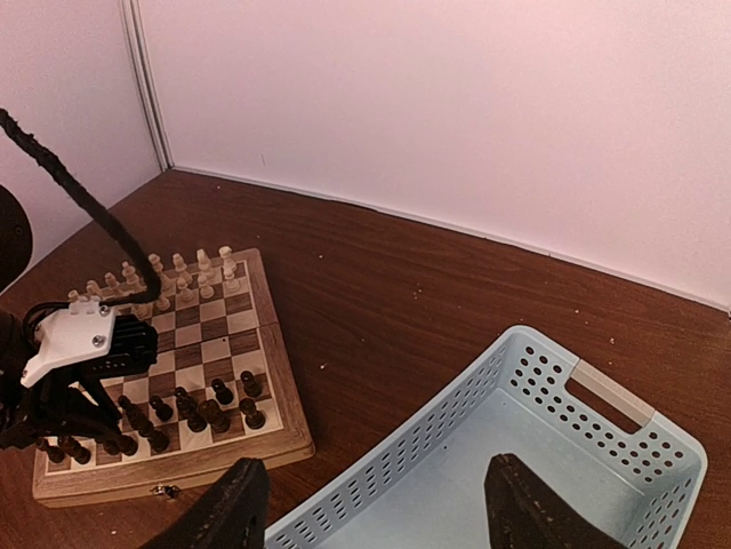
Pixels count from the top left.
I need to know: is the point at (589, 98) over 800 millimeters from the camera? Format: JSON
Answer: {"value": false}
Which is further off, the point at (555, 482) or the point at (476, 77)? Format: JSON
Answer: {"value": "point at (476, 77)"}
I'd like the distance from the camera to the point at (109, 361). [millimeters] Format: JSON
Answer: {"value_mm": 190}
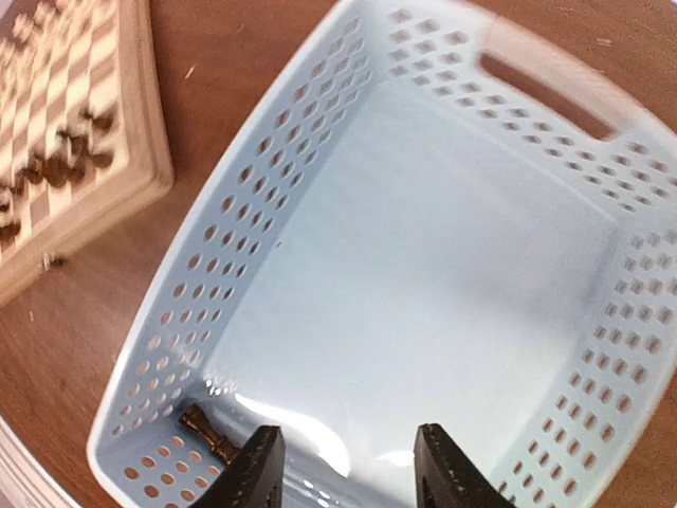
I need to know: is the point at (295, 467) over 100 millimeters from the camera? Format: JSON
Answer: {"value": true}
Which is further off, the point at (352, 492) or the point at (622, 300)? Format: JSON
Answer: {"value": "point at (352, 492)"}
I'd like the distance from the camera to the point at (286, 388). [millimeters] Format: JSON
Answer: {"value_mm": 207}
